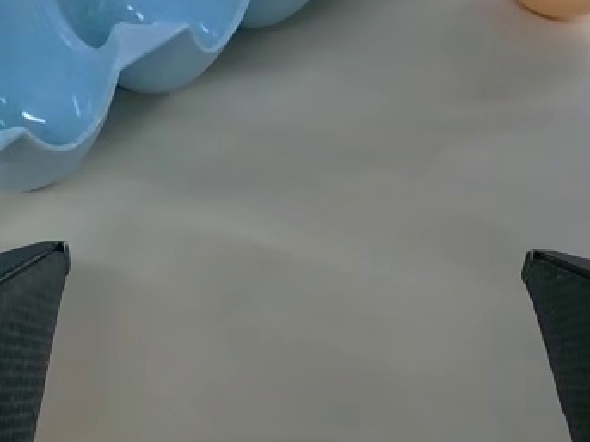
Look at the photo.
1. For this image, determine the depth of point (116, 14). Answer in inches. Tell me briefly.
The camera is 7.1 in from point (116, 14).
2. Depth-wise, which is further back, point (181, 59) or point (33, 396)? Tell me briefly.
Point (181, 59) is more distant.
3. How far away from the viewer does point (571, 346) sit, in inches? Tell me briefly.
Roughly 3.7 in.
